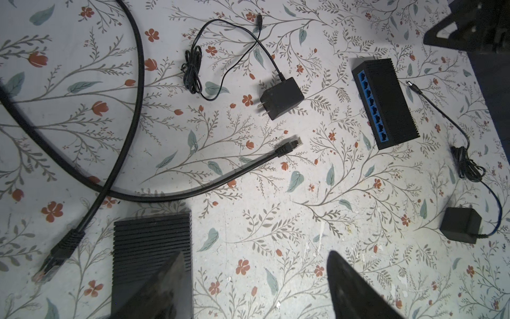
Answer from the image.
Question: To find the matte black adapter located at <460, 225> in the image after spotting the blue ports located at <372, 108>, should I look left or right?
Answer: Right

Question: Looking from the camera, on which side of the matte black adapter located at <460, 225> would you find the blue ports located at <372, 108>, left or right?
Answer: Left

